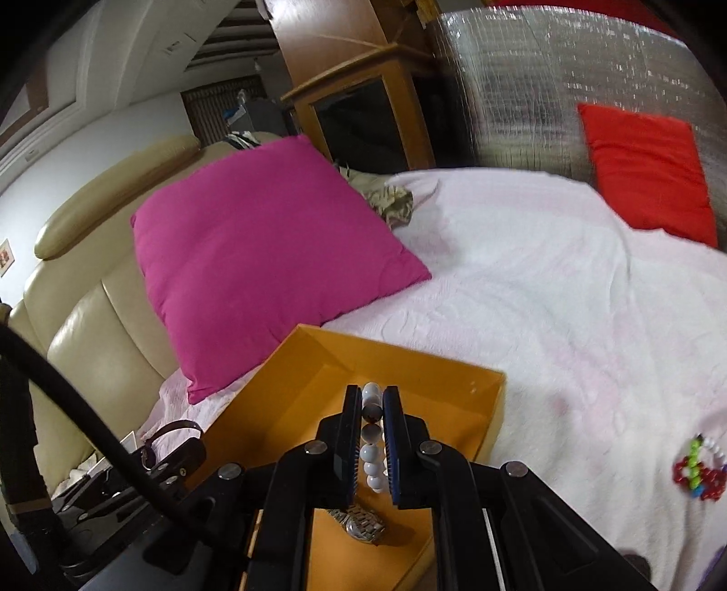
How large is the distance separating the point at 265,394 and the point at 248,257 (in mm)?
169

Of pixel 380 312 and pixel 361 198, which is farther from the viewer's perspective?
pixel 361 198

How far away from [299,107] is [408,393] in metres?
0.942

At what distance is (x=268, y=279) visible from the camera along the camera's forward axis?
0.318 meters

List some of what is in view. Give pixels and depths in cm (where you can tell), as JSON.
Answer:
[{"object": "white bead bracelet", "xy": [370, 453]}, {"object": "silver watch", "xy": [361, 528], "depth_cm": 14.9}, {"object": "orange box", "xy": [409, 364], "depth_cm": 20.6}, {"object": "white bedspread", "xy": [568, 291], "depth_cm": 27.8}]

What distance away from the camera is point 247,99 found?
284.3cm

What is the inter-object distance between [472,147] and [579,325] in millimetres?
780

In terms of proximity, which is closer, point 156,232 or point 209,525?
point 209,525

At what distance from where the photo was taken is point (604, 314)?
0.748 ft

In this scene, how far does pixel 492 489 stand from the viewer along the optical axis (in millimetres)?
64

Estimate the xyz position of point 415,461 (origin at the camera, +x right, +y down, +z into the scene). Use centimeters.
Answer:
(1.4, 4.2, 7.5)

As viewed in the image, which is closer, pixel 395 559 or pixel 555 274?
pixel 395 559

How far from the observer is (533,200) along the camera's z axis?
1.256 ft

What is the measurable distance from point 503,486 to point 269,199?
1.287 ft

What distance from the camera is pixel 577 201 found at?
0.347 metres

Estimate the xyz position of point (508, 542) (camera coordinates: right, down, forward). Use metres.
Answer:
(0.035, 0.056, 0.047)

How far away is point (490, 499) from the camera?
6.3 cm

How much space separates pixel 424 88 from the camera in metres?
0.593
